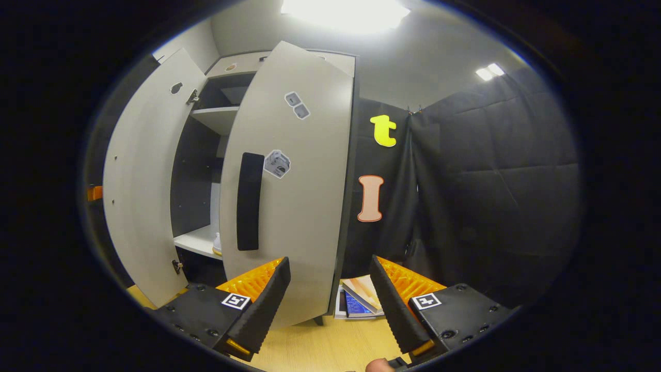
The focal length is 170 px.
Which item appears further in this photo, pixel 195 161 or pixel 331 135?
pixel 195 161

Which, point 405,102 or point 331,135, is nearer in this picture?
point 331,135

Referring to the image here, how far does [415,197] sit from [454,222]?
0.356m

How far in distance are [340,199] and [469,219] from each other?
669 millimetres

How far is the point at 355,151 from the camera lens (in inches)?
15.08

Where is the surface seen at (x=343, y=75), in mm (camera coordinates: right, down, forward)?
(36, -362, 355)

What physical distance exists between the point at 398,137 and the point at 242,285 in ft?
3.891

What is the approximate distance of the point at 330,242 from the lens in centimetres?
36.1

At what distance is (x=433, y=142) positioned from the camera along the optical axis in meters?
0.813

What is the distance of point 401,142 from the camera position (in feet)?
3.369

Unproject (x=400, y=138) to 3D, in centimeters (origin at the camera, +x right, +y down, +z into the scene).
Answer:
(48.4, -40.2, 102.7)

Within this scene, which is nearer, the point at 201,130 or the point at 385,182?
the point at 201,130

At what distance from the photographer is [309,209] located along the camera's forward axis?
329mm

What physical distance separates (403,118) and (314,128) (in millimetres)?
1027

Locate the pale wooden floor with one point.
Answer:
[330,351]

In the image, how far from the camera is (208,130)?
459mm

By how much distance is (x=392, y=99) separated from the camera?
1.043 meters

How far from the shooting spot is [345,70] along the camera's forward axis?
36.6 cm
